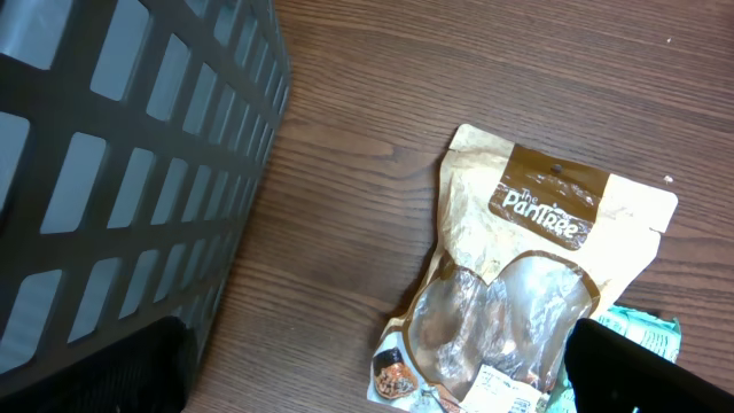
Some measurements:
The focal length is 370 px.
gap between jaw tips and the snack pouch at [656, 333]?
Answer:
~271 mm
From the wrist camera view, is the brown Pantree snack bag at [552, 225] on the gripper's left side? Write 1 for yes and 0 for no.
Answer:
0
How far ahead along the tool axis is the brown Pantree snack bag at [552, 225] from the TCP?
Answer:
~159 mm
